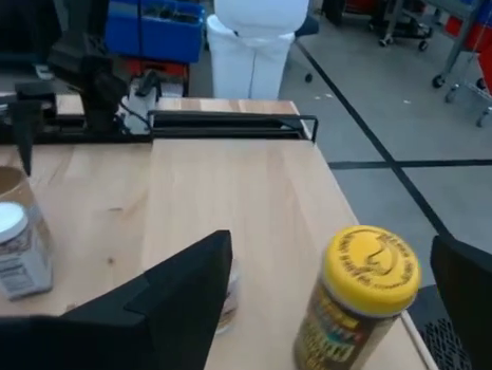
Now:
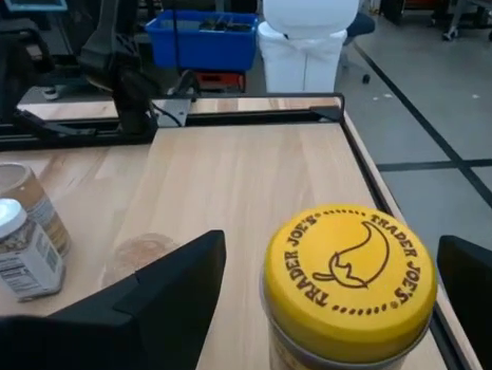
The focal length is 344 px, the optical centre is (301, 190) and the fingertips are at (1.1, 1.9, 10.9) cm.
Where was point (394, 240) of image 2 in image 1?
[395, 247]
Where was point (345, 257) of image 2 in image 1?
[374, 258]
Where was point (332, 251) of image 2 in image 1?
[367, 254]
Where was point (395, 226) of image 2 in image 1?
[395, 239]
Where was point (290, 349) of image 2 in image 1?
[344, 310]
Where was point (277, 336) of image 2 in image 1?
[333, 304]
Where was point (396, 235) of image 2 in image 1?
[396, 244]
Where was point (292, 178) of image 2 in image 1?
[280, 188]
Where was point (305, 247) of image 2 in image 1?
[353, 253]
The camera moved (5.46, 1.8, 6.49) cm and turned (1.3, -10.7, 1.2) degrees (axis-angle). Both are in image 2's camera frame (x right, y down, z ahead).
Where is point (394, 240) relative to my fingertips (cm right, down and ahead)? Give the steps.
Same point in image 1: (395, 247)
Lens distortion: small
Corrected for the turn = (395, 247) rotated by (-1.3, 10.7, -1.2) degrees = (471, 257)
Shift in x = 471 - 394 = 77 px
Pixels from centre = 471 - 301 = 170 px
Depth = (focal length · move right - pixels from centre · move ahead) / shift = (344 · 5.46 - 170 · 6.49) / 77 = (1878.24 - 1103.3) / 77 = 774.94 / 77 = 10.1 cm
Right of the camera = (x - centre x) · depth / focal length = (394 - 301) · 10.1 / 344 = 2.7 cm
Down from the camera = (y - centre y) · depth / focal length = (240 - 190) · 10.1 / 344 = 1.5 cm
Offset = (right, down, depth) - fingertips = (2.7, 1.5, 10.1) - (1.1, 1.9, 10.9) = (1.6, -0.4, -0.8) cm
Between the fingers? yes
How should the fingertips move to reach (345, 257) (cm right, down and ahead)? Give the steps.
Same point in image 1: (374, 258)
Lens distortion: small
Corrected for the turn = (374, 258) rotated by (-1.3, 10.7, -1.2) degrees = (447, 268)
Shift in x = 447 - 345 = 102 px
Pixels from centre = 447 - 301 = 146 px
Depth = (focal length · move right - pixels from centre · move ahead) / shift = (344 · 5.46 - 146 · 6.49) / 102 = (1878.24 - 947.54) / 102 = 930.7 / 102 = 9.1 cm
Right of the camera = (x - centre x) · depth / focal length = (345 - 301) · 9.1 / 344 = 1.2 cm
Down from the camera = (y - centre y) · depth / focal length = (257 - 190) · 9.1 / 344 = 1.8 cm
Offset = (right, down, depth) - fingertips = (1.2, 1.8, 9.1) - (1.1, 1.9, 10.9) = (0.1, -0.1, -1.8) cm
Between the fingers? yes
